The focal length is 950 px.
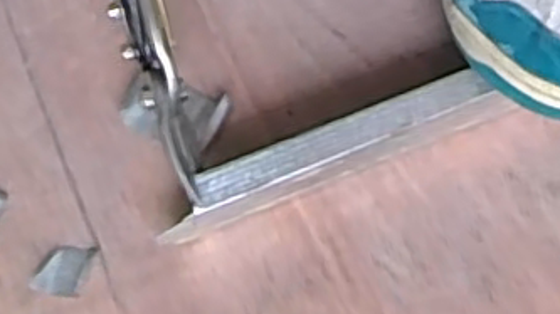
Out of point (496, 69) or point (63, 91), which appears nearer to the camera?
point (496, 69)

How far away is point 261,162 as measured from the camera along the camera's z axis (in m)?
0.463

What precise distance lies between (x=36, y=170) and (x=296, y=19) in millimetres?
168

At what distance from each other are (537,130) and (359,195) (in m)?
0.105

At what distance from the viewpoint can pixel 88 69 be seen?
0.548 meters

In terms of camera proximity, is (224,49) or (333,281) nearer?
(333,281)

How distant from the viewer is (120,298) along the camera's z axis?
496 millimetres

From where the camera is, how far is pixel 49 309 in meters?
0.496

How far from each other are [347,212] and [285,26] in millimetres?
119

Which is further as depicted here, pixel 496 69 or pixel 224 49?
pixel 224 49

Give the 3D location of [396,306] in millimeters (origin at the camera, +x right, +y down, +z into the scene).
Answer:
(59, 76, 483)

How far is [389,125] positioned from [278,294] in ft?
0.343

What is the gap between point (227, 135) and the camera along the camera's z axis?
0.524m

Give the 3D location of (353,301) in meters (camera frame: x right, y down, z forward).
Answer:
(0.038, 0.074, 0.485)

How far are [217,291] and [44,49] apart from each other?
17.6 cm

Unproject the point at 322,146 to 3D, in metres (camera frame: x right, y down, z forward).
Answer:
(0.021, -0.005, 0.465)

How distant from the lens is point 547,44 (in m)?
0.428

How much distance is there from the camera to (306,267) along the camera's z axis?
0.496 m

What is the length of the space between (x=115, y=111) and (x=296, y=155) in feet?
0.412

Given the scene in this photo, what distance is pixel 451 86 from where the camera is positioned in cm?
48.0

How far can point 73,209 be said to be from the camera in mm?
515
